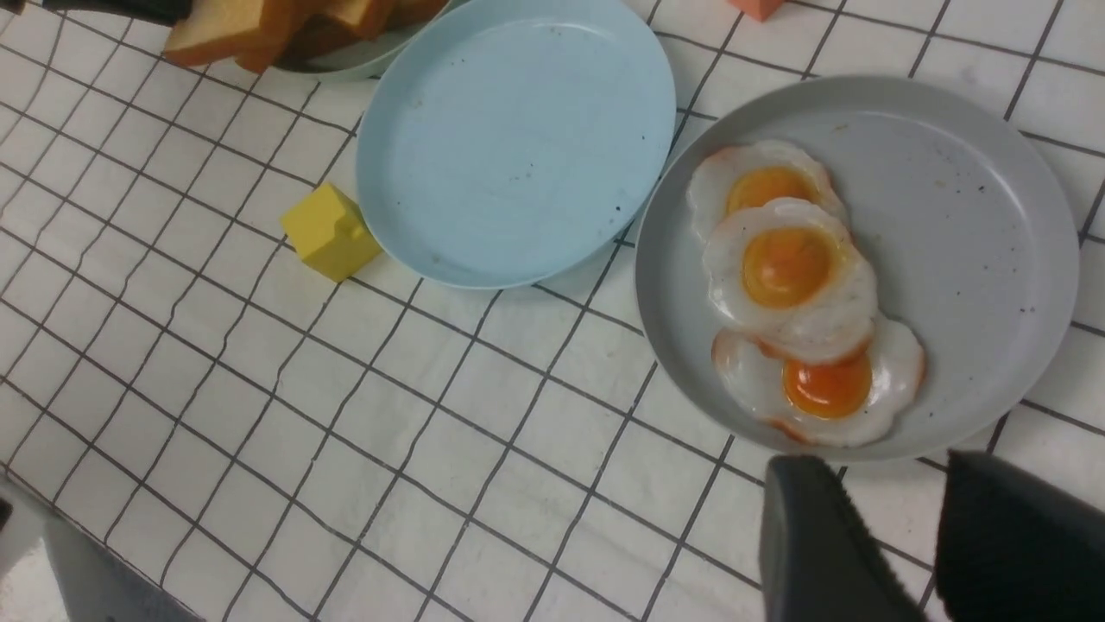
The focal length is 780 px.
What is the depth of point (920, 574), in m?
0.319
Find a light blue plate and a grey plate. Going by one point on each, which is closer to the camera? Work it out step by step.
Light blue plate: at (520, 122), depth ≈ 45.1 cm
Grey plate: at (950, 191), depth ≈ 36.2 cm
Depths: 36.2 < 45.1
Closer: grey plate
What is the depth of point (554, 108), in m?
0.447
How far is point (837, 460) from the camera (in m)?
0.332
